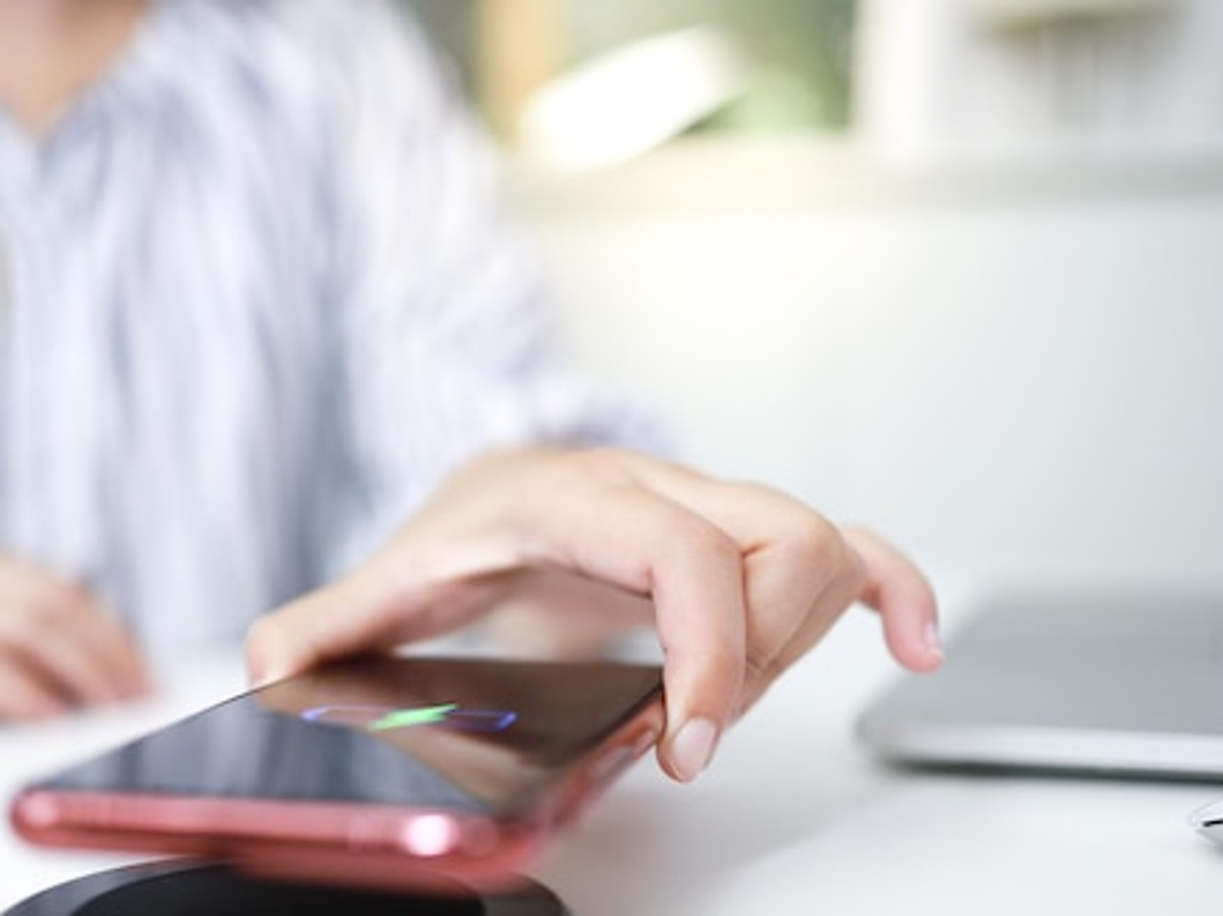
Q: Find the distance between the smartphone at (364, 769) and the camera. (Unit: cm)
A: 42 cm
